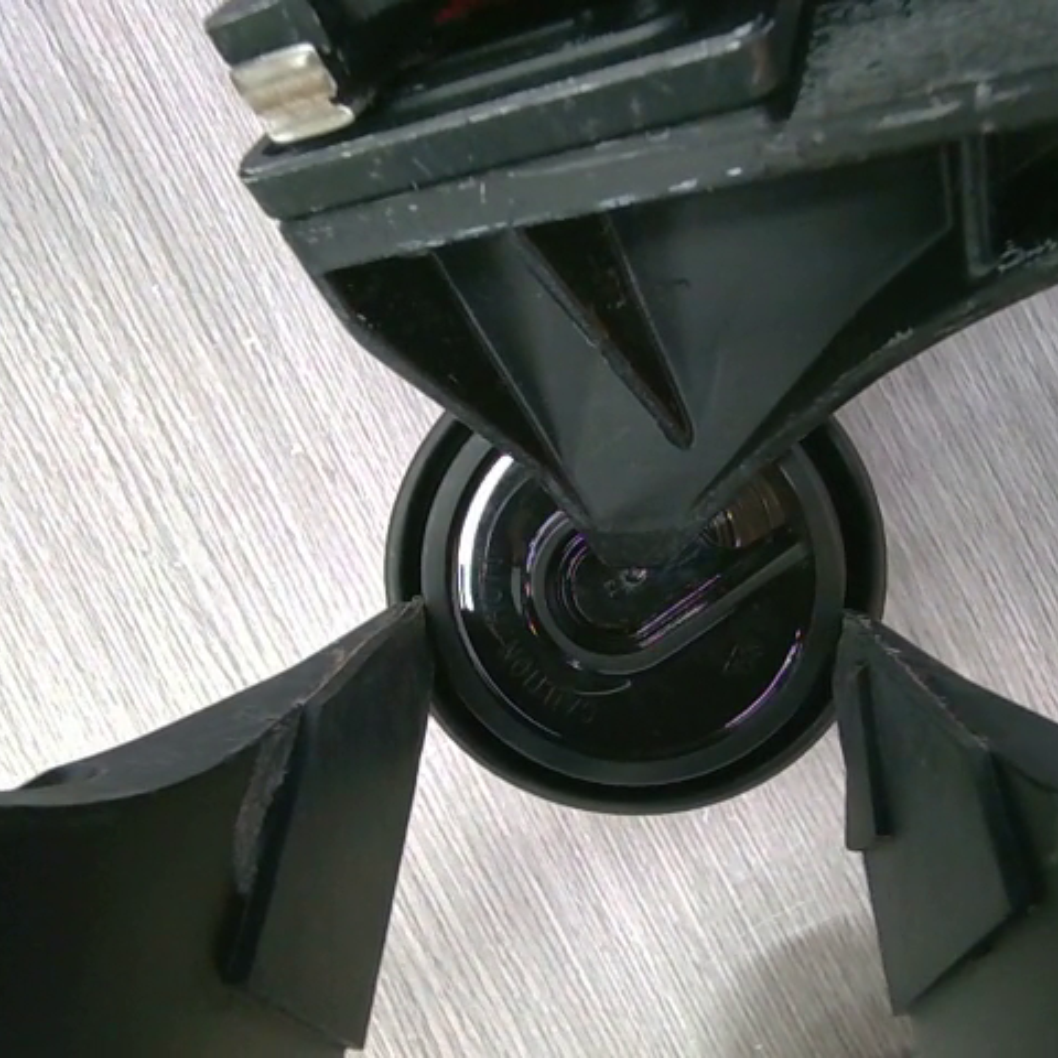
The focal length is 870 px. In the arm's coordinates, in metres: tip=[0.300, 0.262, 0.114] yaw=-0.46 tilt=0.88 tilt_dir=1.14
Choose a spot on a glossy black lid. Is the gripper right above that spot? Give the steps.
Glossy black lid: pixel (635, 607)
Going straight down, the gripper lands at: (633, 632)
Gap right in the picture: about 0.001 m
Gap up in the picture: about 0.005 m
Picture right, in the arm's axes = (cos(yaw), sin(yaw)) = (cos(-0.46), sin(-0.46)) = (0.896, -0.444)
Picture up, in the arm's axes = (-sin(yaw), cos(yaw)) = (0.444, 0.896)
Move = gap right * picture right + gap up * picture up = 0.001 * (0.896, -0.444) + 0.005 * (0.444, 0.896) = (0.003, 0.004) m
Target = tip + move = (0.300, 0.262) + (0.003, 0.004) = (0.303, 0.266) m
Distance to move = sqrt(0.003^2 + 0.004^2) = 0.005 m
Lined up (within 0.02 m)? 0.005 < 0.02, so yes
